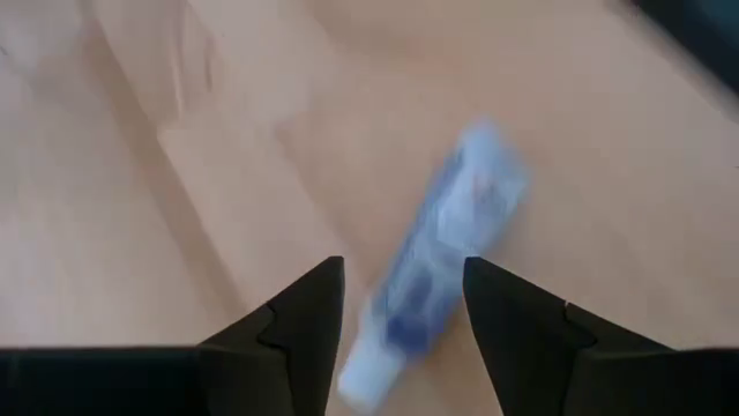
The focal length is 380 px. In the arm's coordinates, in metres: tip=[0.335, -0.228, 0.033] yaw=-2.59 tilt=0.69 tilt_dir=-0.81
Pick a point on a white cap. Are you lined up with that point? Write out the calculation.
White cap: at (375, 363)
Where the gripper would land if it went straight down: (413, 287)
Offset right in the image ≈ -0.013 m
Offset up in the image ≈ -0.026 m
Image right, in the arm's axes = (cos(yaw), sin(yaw)) = (cos(-2.59), sin(-2.59)) = (-0.852, -0.524)
Image up, in the arm's axes = (-sin(yaw), cos(yaw)) = (0.524, -0.852)
Move = offset right × image right + offset up × image up = -0.013 × (-0.852, -0.524) + (-0.026) × (0.524, -0.852) = (-0.003, 0.029) m
New position = tip + move = (0.335, -0.228) + (-0.003, 0.029) = (0.332, -0.199) m
Distance to move = √((-0.003)² + 0.029²) = 0.029 m
Lined up (within 0.02 m)? 0.029 ≥ 0.02, so no
